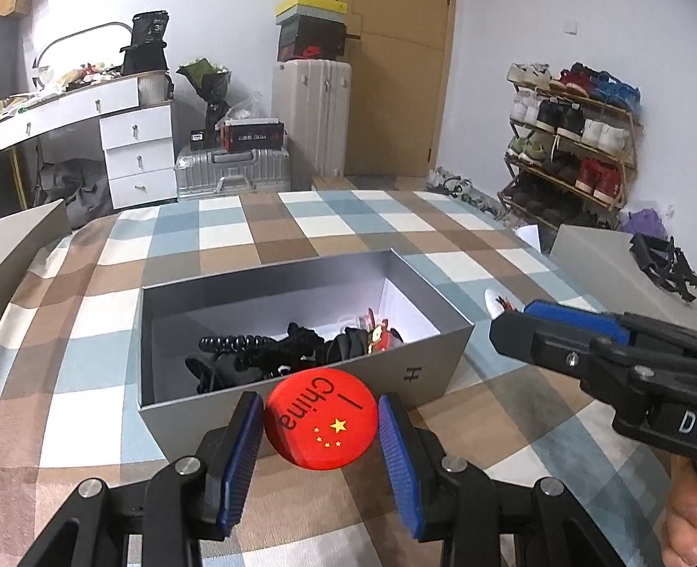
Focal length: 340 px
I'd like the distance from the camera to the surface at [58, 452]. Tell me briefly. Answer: About 13.1cm from the camera.
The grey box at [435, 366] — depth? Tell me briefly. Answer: Estimated at 19.2cm.
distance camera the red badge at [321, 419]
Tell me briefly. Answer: I'd estimate 11.3cm.
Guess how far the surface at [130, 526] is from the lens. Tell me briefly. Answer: Around 5.1cm.
